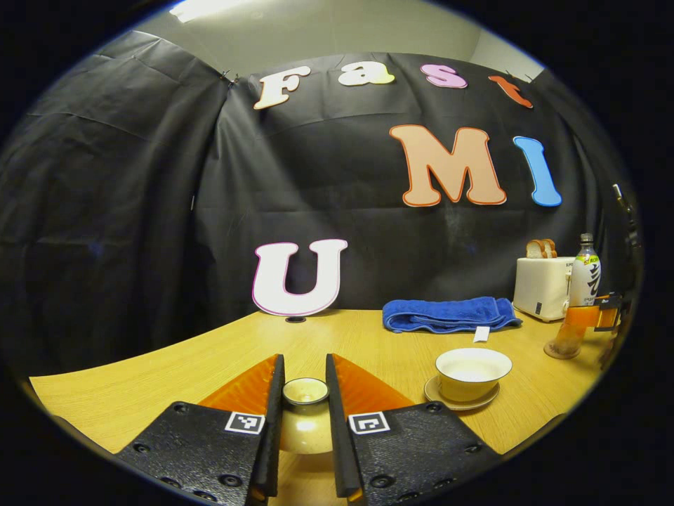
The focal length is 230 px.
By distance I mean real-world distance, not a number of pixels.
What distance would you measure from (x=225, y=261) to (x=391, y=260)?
1.896 ft

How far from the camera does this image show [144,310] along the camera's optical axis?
499mm

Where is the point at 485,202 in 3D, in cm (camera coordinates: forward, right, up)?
(60.1, 49.0, 18.3)

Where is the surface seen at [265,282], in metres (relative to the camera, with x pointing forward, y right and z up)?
(0.671, -0.222, -0.107)

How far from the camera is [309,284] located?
0.77m

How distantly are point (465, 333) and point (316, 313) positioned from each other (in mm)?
448

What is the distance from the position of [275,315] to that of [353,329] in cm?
25.7

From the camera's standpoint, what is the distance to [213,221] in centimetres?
73.6

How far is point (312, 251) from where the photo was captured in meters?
0.78

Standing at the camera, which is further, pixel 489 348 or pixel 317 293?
pixel 317 293

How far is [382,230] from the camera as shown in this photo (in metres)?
0.72

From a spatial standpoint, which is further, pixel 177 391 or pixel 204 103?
pixel 204 103

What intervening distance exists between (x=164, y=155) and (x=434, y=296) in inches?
43.27

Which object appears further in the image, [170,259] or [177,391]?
[170,259]

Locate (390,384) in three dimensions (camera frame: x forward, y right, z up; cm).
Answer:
(25.5, 8.0, -20.2)

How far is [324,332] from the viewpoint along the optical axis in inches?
19.49

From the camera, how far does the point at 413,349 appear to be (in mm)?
369

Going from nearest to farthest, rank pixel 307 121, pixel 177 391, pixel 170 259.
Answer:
pixel 177 391, pixel 170 259, pixel 307 121

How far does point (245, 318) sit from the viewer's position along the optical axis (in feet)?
1.92

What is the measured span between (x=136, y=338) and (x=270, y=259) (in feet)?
1.86

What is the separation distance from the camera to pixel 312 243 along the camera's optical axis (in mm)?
779

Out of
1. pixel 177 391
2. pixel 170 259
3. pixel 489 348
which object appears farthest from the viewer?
pixel 170 259

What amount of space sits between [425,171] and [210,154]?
0.83 meters
